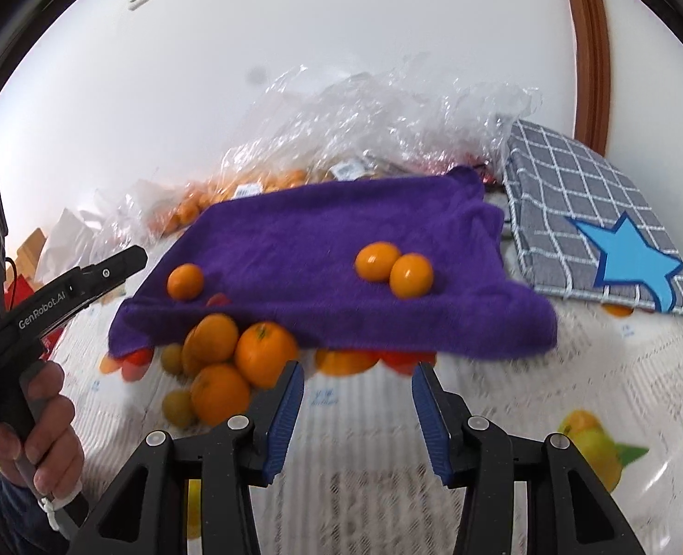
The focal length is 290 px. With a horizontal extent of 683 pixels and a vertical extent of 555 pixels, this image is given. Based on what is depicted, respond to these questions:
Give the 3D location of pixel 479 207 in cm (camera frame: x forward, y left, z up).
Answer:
(23.1, -12.3, 6.5)

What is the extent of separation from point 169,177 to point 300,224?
371 mm

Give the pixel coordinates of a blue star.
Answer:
[634, 256]

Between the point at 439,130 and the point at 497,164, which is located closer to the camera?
the point at 497,164

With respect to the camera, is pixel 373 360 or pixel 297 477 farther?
pixel 373 360

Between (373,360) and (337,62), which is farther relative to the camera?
(337,62)

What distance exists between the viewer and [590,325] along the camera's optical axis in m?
0.16

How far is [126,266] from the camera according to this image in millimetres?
154

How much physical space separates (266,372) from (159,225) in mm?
364

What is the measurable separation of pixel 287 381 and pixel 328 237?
221 mm

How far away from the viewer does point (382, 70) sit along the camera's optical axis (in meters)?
0.38

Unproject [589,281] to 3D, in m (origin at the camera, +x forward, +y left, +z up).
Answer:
(0.166, -0.200, 0.001)

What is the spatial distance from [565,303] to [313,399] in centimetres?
20.8

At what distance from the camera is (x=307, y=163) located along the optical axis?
1.349 feet

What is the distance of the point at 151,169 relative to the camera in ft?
1.55

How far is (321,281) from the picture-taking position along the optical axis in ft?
0.81

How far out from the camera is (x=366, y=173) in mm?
372

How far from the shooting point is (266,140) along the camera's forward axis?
16.49 inches
